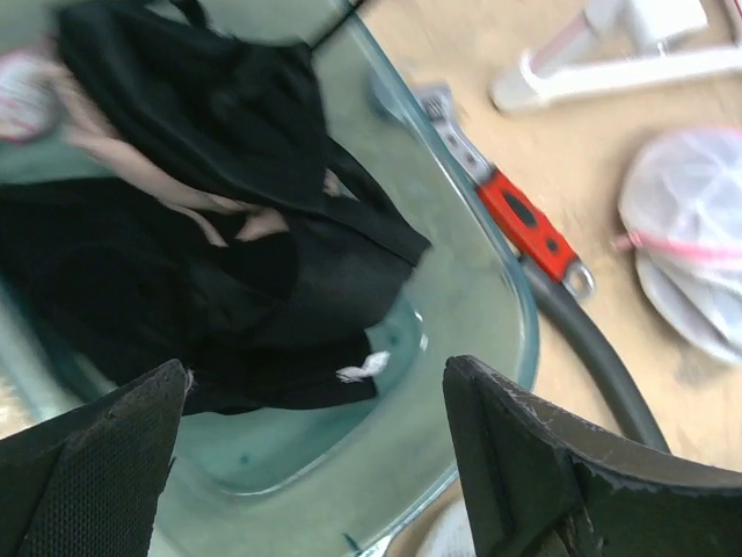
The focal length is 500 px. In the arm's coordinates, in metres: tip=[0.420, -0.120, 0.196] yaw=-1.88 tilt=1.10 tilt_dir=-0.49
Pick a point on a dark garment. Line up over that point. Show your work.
Dark garment: pixel (260, 308)
Going straight down, the gripper lands at: (263, 381)
Offset right in the image: about -0.006 m
Offset up in the image: about 0.034 m
Image right, in the arm's axes = (cos(yaw), sin(yaw)) = (cos(-1.88), sin(-1.88)) = (-0.304, -0.953)
Image up, in the arm's axes = (-sin(yaw), cos(yaw)) = (0.953, -0.304)
Move = offset right * image right + offset up * image up = -0.006 * (-0.304, -0.953) + 0.034 * (0.953, -0.304) = (0.034, -0.005) m
New position = tip + move = (0.420, -0.120) + (0.034, -0.005) = (0.454, -0.125) m
Distance to move = sqrt(0.034^2 + (-0.005)^2) = 0.034 m
Already lined up (within 0.02 m)? 0.034 >= 0.02, so no
